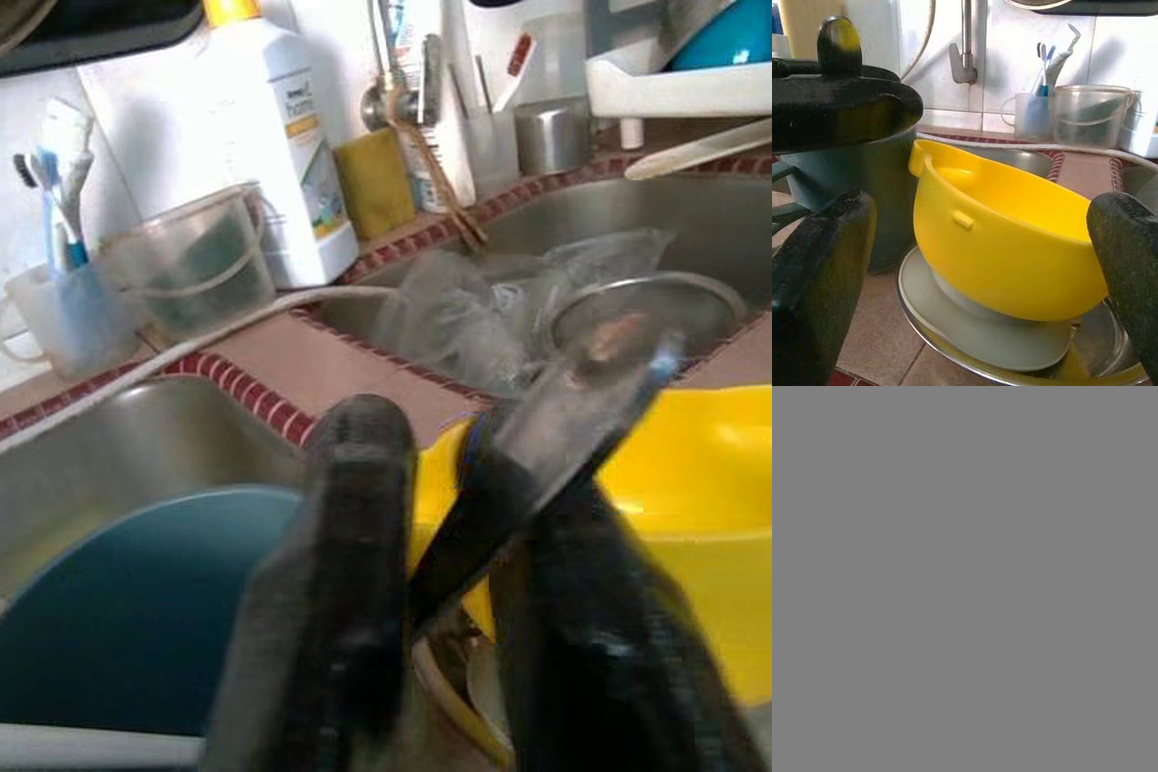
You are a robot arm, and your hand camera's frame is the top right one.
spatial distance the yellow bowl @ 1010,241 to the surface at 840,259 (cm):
6
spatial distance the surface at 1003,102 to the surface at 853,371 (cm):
56
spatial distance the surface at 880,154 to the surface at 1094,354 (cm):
15
